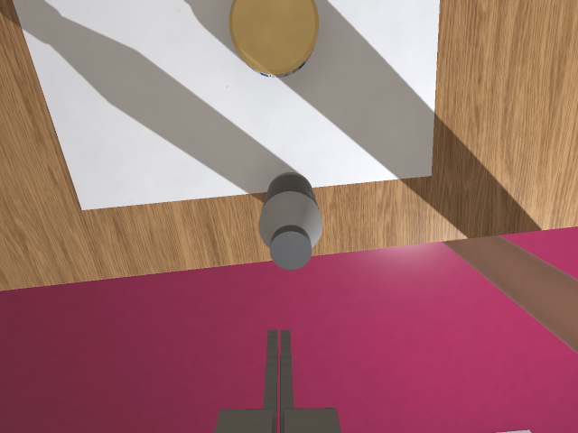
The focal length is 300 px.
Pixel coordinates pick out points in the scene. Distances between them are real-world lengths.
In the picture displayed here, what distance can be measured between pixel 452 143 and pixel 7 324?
6.299 ft

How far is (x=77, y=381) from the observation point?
1.51 metres

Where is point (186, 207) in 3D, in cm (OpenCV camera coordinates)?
(-12.7, -1.2, 37.5)

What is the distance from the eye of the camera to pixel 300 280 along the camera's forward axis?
1330 millimetres

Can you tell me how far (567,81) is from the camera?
0.33 m

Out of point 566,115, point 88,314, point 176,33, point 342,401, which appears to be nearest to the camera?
point 176,33

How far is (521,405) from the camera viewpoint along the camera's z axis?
5.115ft

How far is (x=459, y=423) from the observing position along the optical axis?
1.60 metres

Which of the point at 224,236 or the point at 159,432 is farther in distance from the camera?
the point at 159,432

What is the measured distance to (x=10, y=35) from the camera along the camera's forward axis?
1.039 ft

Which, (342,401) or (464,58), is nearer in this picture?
(464,58)

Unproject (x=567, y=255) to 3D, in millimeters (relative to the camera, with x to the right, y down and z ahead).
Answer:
(1188, 168, 1292)

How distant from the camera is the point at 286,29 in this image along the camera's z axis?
0.28m

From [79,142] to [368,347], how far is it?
1.45 m

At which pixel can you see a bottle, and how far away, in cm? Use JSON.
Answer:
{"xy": [290, 220], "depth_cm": 23.1}

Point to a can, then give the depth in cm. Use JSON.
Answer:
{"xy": [274, 34], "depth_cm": 28.4}

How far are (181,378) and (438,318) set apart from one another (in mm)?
1269

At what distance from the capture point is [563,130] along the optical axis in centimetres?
34.6

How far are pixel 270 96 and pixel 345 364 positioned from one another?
1459mm
